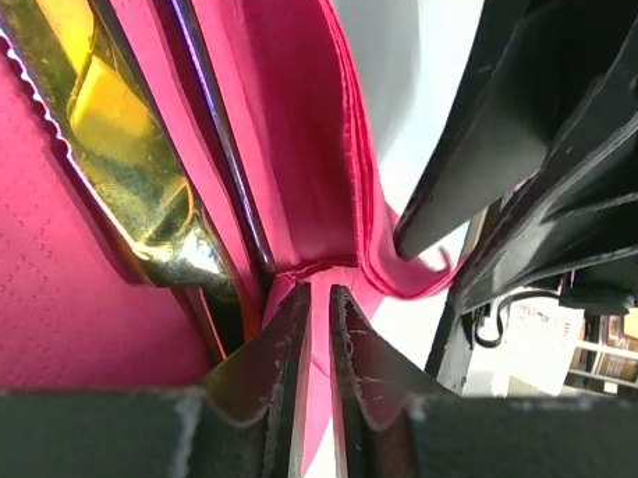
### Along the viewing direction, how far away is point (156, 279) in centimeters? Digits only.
10

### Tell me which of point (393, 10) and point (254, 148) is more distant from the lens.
point (393, 10)

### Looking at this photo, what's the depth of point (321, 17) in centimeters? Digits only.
14

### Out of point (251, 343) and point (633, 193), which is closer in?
point (251, 343)

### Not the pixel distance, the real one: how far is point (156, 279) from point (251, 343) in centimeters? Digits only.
2

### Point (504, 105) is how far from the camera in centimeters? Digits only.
14

